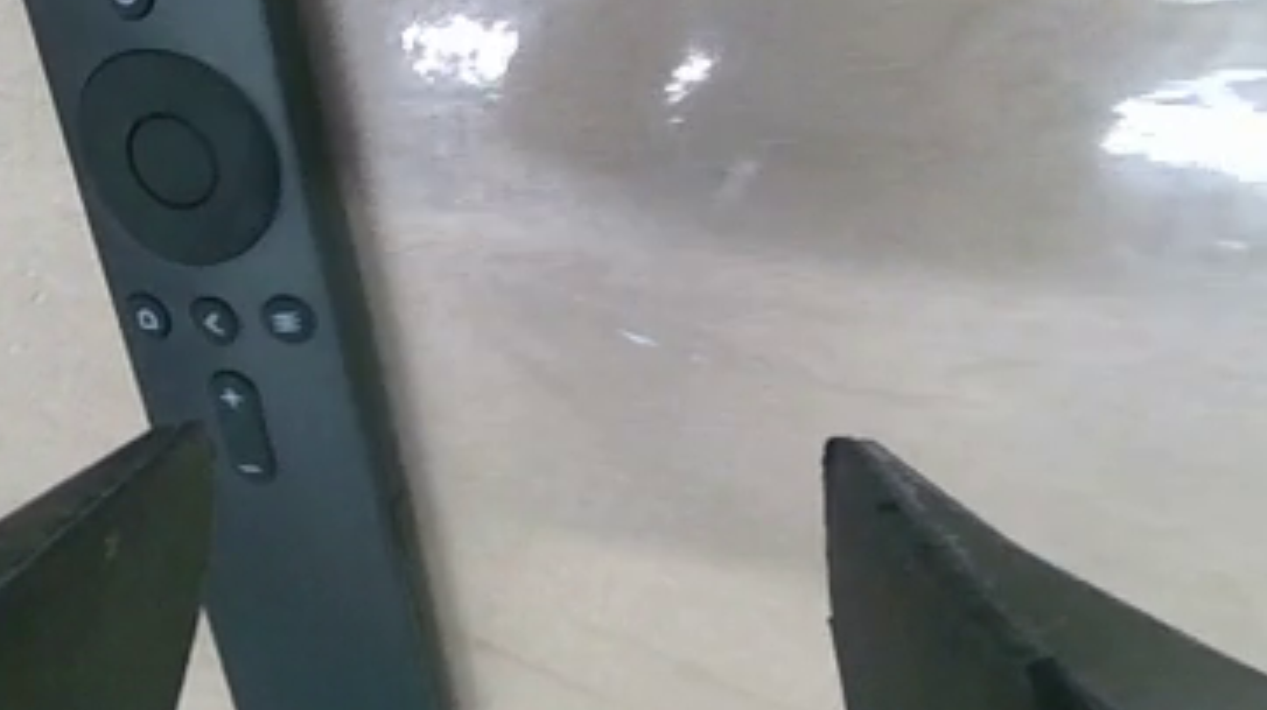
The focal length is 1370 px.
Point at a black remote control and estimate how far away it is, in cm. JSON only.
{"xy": [159, 5], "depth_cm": 18.1}
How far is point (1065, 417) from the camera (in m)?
0.188
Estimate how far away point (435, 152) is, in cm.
19.6
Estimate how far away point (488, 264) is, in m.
0.201
